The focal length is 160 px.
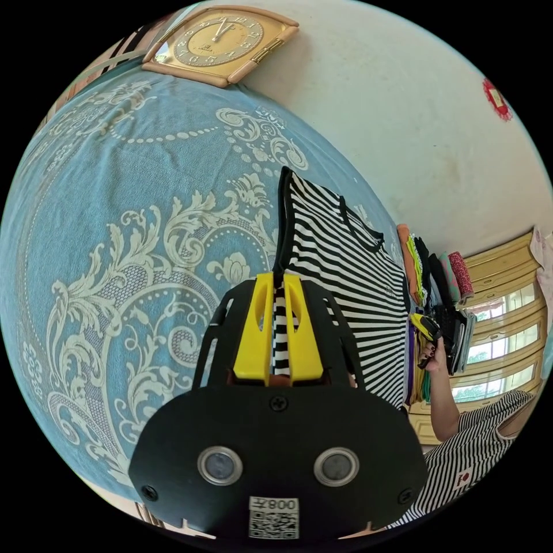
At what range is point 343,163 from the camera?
1.608 ft

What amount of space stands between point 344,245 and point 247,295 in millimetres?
292

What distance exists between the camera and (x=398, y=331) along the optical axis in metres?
0.45

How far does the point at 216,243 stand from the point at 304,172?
280mm

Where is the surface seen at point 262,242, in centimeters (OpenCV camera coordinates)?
(-2.0, -5.1, 20.8)

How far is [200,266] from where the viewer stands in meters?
0.15

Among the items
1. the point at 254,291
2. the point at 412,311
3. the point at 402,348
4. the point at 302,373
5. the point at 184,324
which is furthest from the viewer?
the point at 412,311

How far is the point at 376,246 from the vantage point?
0.45m

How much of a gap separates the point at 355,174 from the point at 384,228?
0.27 meters

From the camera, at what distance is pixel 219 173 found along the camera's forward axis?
0.19m

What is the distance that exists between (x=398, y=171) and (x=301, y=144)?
1.869ft

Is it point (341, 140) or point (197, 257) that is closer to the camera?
point (197, 257)

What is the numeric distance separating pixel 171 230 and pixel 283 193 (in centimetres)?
17.3

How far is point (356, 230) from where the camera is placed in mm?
388

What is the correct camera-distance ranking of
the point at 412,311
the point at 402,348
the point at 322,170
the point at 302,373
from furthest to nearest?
the point at 412,311, the point at 402,348, the point at 322,170, the point at 302,373

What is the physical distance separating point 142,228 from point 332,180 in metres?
0.46

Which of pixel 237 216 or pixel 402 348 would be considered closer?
pixel 237 216

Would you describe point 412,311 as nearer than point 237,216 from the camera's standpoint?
No

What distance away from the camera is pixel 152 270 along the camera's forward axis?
0.12 metres

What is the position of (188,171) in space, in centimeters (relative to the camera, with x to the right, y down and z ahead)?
(-11.6, -14.1, 16.1)

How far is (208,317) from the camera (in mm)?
146

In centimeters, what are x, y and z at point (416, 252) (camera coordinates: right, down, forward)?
(76.5, -15.6, 69.1)

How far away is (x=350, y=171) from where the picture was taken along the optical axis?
1.685 feet
